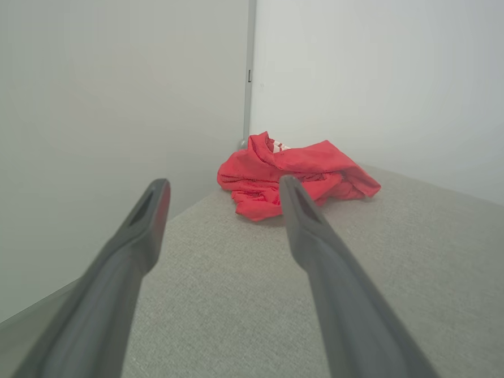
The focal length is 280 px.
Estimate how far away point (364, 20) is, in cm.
62.0
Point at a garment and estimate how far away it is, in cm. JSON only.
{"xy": [332, 177], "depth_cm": 36.8}
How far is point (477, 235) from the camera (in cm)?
33.3
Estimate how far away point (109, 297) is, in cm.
6.3
